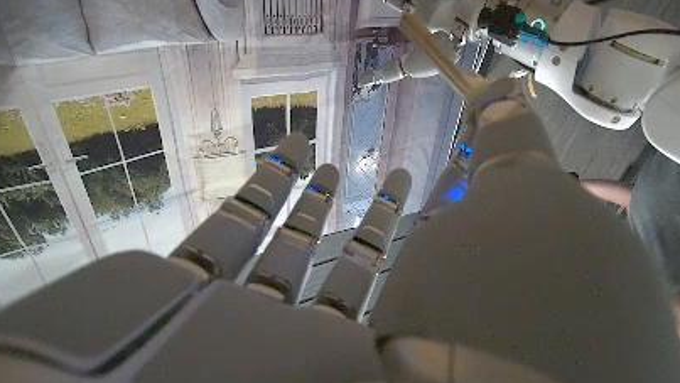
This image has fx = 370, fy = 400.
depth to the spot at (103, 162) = 77.7 centimetres
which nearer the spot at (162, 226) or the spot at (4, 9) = the spot at (4, 9)
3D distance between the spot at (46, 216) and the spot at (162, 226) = 20.1 centimetres
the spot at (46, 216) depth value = 76.7 centimetres
